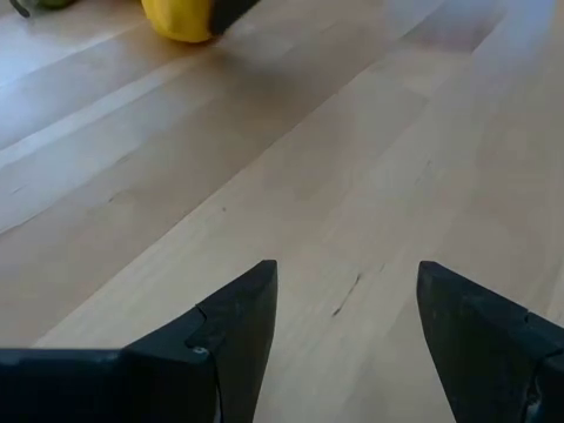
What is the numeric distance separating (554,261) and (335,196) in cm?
9.7

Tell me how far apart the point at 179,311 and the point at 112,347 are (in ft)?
0.077

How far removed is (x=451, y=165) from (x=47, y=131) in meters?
0.200

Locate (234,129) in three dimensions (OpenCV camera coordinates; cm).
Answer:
(-2.4, -4.2, 19.8)

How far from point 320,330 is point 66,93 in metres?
0.184

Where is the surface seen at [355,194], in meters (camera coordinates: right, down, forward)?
(0.034, -0.008, 0.173)

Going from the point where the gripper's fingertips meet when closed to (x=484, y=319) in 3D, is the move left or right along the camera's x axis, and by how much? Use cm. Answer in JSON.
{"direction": "right", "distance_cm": 2.1}

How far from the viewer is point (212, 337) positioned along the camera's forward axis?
0.064m

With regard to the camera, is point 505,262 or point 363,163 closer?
point 505,262

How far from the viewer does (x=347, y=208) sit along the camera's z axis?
0.168 meters

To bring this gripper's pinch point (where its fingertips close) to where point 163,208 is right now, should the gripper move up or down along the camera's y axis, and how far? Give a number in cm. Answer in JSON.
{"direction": "up", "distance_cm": 2.2}

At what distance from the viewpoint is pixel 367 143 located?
0.194 metres

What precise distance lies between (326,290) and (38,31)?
24.7 cm

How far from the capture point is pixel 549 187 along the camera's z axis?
180 millimetres

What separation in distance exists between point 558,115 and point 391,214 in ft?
0.458

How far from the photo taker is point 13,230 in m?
0.155

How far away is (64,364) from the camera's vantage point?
36 mm

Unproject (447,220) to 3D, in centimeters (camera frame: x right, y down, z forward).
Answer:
(7.4, 0.4, 16.5)

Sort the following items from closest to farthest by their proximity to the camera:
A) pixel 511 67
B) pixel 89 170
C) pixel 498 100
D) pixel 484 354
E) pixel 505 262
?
pixel 484 354, pixel 505 262, pixel 89 170, pixel 498 100, pixel 511 67

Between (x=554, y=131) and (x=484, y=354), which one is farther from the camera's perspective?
(x=554, y=131)

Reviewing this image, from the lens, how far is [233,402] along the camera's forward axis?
0.070m

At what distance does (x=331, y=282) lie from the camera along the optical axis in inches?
5.71

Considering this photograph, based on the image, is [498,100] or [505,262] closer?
[505,262]

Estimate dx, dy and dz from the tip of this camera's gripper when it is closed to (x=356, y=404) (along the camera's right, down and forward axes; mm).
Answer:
(7, 41, 10)

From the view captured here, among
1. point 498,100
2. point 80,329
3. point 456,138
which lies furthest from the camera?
point 498,100

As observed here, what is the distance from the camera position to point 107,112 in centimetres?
20.2

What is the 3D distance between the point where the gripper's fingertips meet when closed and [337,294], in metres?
0.035
